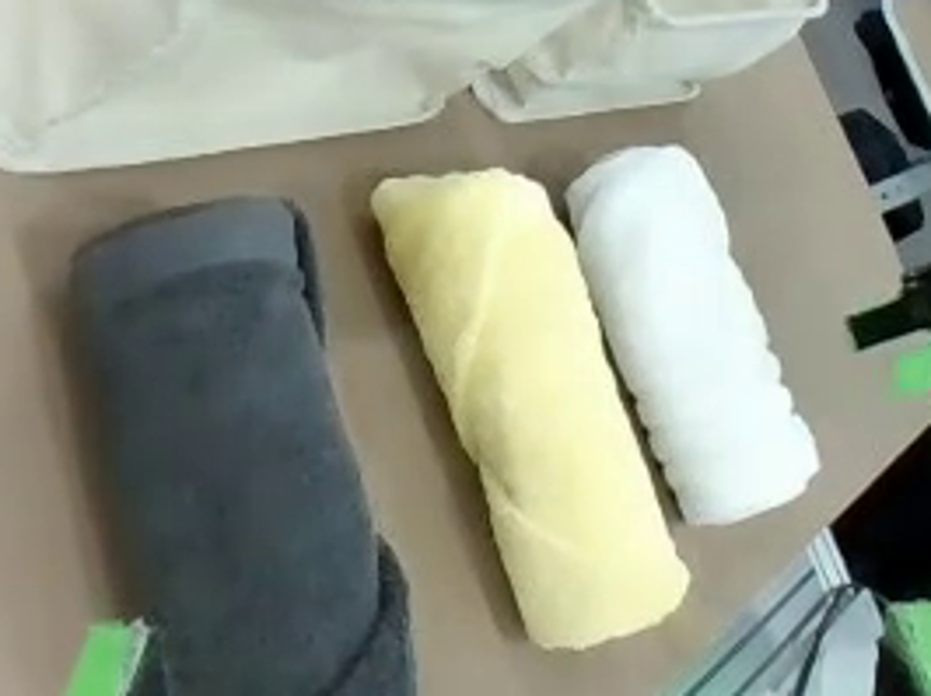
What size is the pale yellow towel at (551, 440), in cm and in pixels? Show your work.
Real size ≈ 21.2 cm
Opposite edges: (452, 175), (623, 634)
Size in the image = sqrt((623 - 452)^2 + (634 - 175)^2) = 490 px
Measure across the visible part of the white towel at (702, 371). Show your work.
Real size ≈ 20.6 cm
Opposite edges: (615, 154), (758, 511)
Size in the image = sqrt((758 - 615)^2 + (511 - 154)^2) = 385 px
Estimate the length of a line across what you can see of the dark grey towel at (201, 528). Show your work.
Real size ≈ 8.5 cm
Opposite edges: (116, 552), (359, 485)
Size in the image = sqrt((359 - 116)^2 + (552 - 485)^2) = 252 px
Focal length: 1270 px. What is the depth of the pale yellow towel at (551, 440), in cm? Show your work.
Distance from the camera = focal length * real size / size in the image = 1270 * 21.2 / 490 = 54.9 cm
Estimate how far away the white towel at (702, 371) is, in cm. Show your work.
Distance from the camera = focal length * real size / size in the image = 1270 * 20.6 / 385 = 68.0 cm
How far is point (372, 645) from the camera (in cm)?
39.5
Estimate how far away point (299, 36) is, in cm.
44.4
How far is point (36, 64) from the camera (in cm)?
41.9
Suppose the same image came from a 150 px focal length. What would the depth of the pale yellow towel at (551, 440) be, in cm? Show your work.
Distance from the camera = focal length * real size / size in the image = 150 * 21.2 / 490 = 6.5 cm
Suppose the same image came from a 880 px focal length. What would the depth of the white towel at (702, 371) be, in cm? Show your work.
Distance from the camera = focal length * real size / size in the image = 880 * 20.6 / 385 = 47.1 cm
